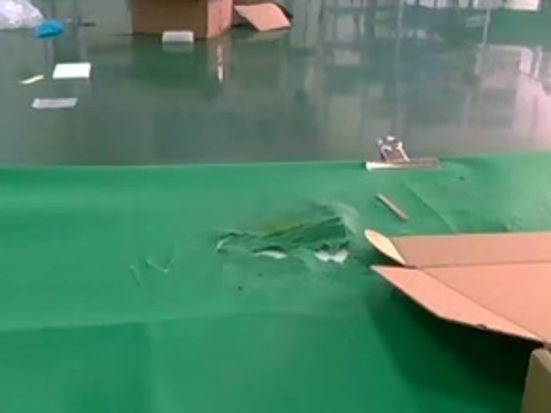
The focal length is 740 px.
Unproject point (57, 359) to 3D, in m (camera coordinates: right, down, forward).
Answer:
(-0.138, 0.097, 0.455)

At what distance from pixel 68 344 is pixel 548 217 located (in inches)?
17.69

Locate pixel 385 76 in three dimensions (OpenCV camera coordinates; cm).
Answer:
(50.1, -60.6, 359.0)

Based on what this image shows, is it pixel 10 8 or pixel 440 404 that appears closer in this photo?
pixel 440 404

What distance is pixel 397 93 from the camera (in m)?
3.377

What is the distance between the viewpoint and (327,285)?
1.842ft

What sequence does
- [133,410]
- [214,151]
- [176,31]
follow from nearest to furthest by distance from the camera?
[133,410] → [214,151] → [176,31]

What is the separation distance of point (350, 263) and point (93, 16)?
4102 millimetres

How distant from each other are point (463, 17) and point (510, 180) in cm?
398.9

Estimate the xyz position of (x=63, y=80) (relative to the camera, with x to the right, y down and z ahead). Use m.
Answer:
(-0.988, -0.592, 3.364)

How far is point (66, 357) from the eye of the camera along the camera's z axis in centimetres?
45.8

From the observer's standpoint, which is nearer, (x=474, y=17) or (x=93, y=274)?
(x=93, y=274)

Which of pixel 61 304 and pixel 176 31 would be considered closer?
pixel 61 304

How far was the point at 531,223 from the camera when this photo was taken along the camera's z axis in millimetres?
690

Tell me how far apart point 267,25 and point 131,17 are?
761 mm

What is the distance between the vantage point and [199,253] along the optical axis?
593 millimetres

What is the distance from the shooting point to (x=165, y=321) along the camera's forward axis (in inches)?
19.84

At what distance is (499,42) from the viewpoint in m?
4.092

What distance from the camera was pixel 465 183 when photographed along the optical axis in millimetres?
773

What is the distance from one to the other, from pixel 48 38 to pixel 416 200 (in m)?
3.607

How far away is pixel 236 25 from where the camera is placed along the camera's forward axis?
420.8cm

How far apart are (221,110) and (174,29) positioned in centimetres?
103.1

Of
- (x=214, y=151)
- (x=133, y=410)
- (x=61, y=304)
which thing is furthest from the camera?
(x=214, y=151)
